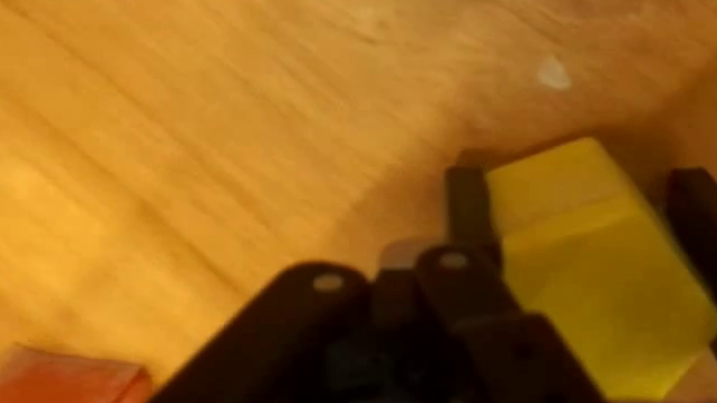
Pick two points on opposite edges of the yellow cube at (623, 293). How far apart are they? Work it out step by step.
Real size ≈ 5.3 cm
Opposite edges: (506, 164), (690, 367)
Size in pixels = √((690 - 506)² + (367 - 164)²) = 274 px
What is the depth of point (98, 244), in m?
0.205
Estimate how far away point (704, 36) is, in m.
0.165
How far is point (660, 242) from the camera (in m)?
0.142
